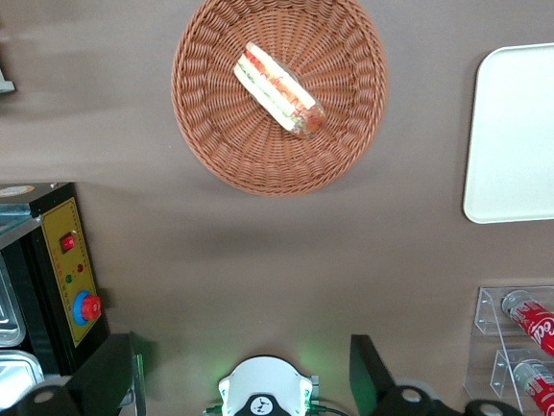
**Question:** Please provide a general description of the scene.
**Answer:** The photo looks down on a greyish-brown surface that holds a round wicker basket with a wrapped sandwich inside and a pale rectangular tray. A black machine with a yellow control panel stands at the left, and red cans rest in a clear holder at the right. Parts of a white and black robotic device are visible along the bottom edge.

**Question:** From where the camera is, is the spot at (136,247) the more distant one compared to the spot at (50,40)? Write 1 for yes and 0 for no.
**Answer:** 1

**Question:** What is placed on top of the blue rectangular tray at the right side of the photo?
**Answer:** The rectangular tray at the right is white rather than blue, and nothing is visible on it.

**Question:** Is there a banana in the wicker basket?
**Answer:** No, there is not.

